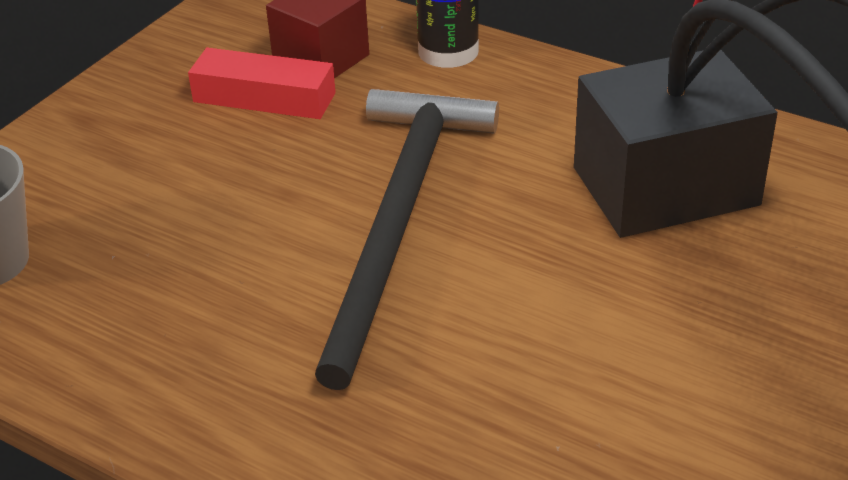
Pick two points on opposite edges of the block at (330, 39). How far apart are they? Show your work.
True span ≈ 8.8 cm
Endpoints: (270, 39), (368, 39)
Apparent span = 368 - 270 = 98 px
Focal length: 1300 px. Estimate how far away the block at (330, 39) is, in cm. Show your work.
Distance = focal length × true span / apparent span = 1300 × 8.8 / 98 = 116.7 cm
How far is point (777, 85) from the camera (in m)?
2.31
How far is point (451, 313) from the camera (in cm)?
93.6
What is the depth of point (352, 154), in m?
1.08
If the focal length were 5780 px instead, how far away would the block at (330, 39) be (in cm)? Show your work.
Distance = focal length × true span / apparent span = 5780 × 8.8 / 98 = 519.0 cm
